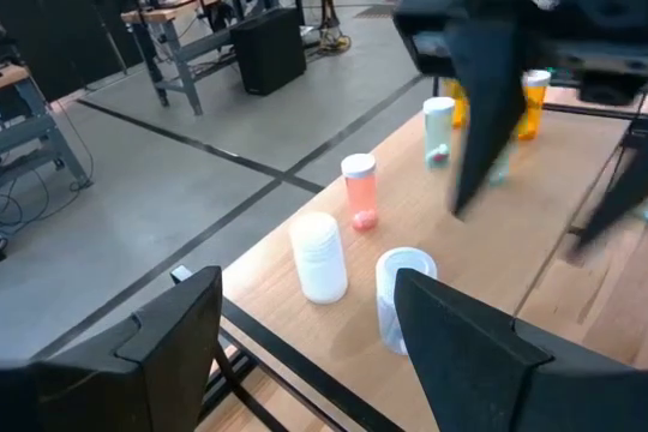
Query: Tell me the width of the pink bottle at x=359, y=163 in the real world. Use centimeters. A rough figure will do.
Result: 2 cm
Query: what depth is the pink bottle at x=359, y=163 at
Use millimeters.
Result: 299 mm
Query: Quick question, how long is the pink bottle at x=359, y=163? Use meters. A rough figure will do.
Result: 0.07 m
